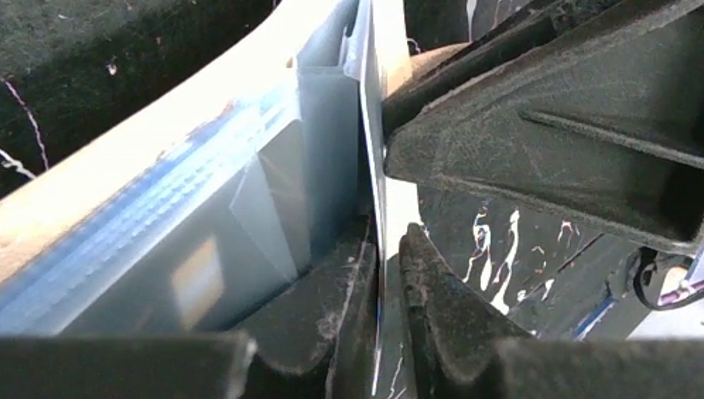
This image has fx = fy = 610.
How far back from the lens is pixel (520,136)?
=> ~144 mm
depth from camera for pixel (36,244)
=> ~112 mm
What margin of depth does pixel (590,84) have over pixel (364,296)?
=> ~35 mm
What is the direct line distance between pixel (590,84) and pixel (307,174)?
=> ~69 mm
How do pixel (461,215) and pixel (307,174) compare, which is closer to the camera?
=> pixel (307,174)
